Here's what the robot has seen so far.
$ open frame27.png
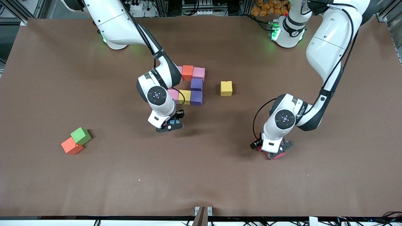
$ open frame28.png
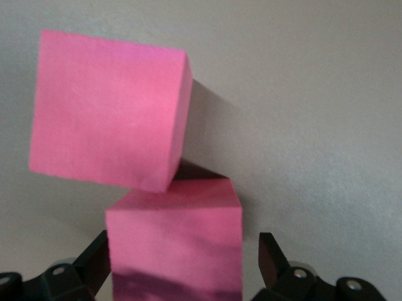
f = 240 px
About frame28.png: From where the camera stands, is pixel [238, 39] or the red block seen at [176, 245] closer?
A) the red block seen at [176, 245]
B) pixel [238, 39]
A) the red block seen at [176, 245]
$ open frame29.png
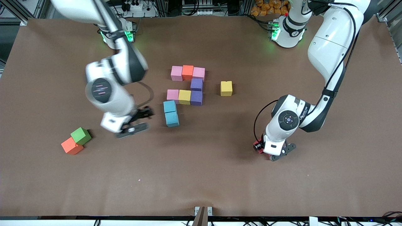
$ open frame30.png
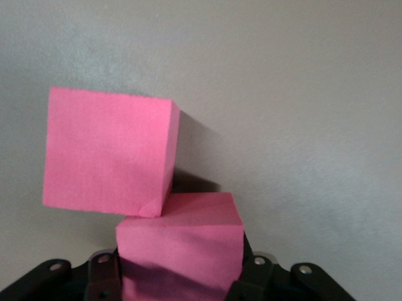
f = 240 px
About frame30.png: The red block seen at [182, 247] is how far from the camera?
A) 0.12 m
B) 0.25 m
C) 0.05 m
A) 0.12 m
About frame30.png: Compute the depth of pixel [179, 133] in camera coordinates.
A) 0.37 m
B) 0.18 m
B) 0.18 m
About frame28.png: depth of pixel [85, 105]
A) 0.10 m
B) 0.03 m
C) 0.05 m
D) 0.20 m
A) 0.10 m
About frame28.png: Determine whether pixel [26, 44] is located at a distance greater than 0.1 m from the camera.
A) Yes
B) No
A) Yes
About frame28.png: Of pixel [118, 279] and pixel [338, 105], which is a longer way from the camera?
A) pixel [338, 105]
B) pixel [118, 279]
A) pixel [338, 105]
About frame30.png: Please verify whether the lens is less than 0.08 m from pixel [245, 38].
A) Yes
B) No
B) No
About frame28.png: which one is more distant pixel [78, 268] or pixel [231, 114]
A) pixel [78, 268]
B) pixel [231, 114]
B) pixel [231, 114]
